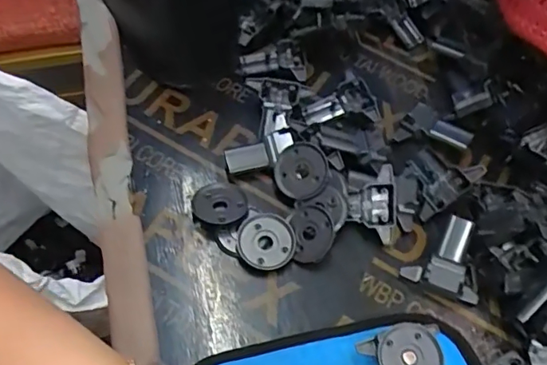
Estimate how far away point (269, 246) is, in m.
0.38
